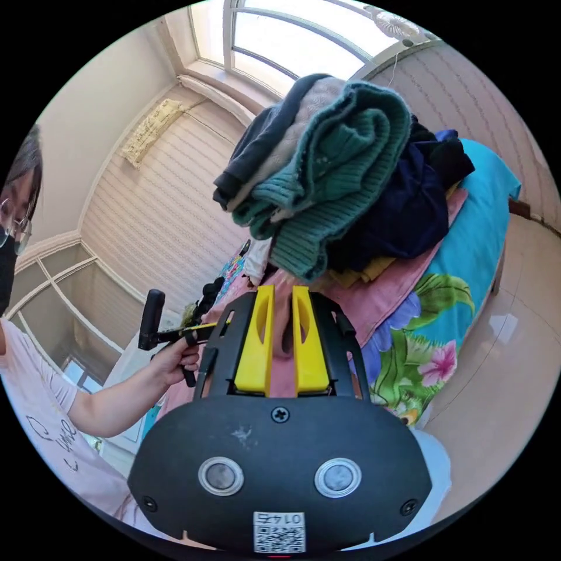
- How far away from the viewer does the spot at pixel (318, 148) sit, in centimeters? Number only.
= 13.9
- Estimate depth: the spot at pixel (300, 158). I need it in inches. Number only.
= 5.1
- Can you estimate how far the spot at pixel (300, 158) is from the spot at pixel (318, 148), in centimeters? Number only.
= 3.7
